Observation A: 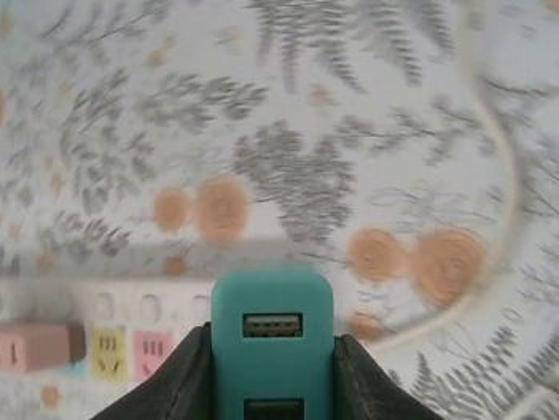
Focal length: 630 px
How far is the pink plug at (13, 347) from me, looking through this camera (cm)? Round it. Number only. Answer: 38
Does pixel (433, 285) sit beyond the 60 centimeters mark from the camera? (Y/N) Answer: N.
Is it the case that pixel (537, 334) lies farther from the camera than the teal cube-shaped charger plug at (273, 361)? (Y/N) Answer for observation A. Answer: Y.
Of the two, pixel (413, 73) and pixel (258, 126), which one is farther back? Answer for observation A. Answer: pixel (258, 126)
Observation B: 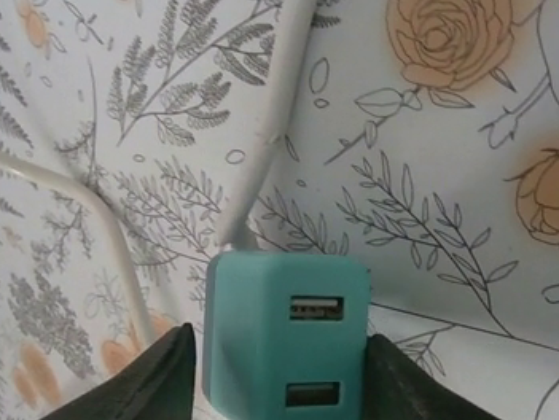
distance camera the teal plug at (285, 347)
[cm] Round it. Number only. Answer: 13
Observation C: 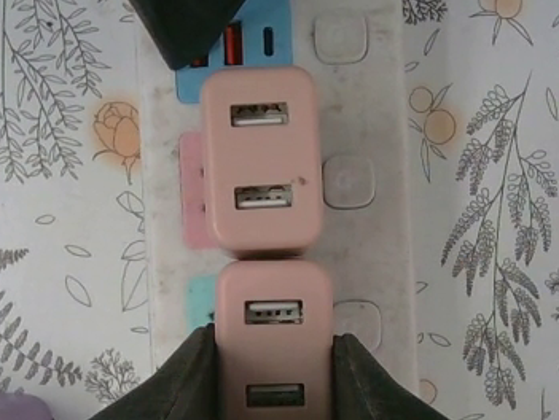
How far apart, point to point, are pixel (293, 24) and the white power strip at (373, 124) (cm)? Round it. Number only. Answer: 4
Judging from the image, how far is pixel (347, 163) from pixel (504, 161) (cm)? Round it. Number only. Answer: 6
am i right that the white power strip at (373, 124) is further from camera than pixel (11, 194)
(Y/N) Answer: N.
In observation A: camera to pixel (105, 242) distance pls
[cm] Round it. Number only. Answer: 44
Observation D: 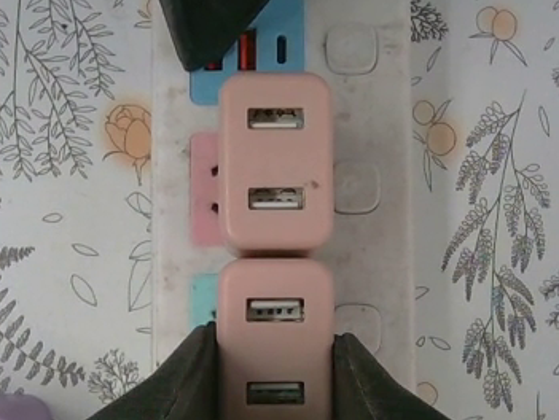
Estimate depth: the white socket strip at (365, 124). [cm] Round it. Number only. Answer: 19
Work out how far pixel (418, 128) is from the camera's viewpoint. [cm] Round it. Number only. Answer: 22
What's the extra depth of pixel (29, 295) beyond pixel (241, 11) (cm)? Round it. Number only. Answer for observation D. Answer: 4
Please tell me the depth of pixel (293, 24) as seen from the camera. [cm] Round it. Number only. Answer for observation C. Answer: 19
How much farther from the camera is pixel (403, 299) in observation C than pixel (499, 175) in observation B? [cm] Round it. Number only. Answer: 5
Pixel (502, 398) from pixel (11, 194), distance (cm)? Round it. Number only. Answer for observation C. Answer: 18
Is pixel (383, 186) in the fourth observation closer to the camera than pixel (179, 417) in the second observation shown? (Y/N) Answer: N.
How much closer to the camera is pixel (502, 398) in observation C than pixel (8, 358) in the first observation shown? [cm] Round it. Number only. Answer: 18
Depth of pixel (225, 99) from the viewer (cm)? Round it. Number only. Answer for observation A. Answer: 38
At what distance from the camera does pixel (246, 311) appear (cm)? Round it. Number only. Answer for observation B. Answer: 13
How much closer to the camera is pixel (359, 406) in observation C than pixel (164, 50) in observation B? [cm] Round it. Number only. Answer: 9
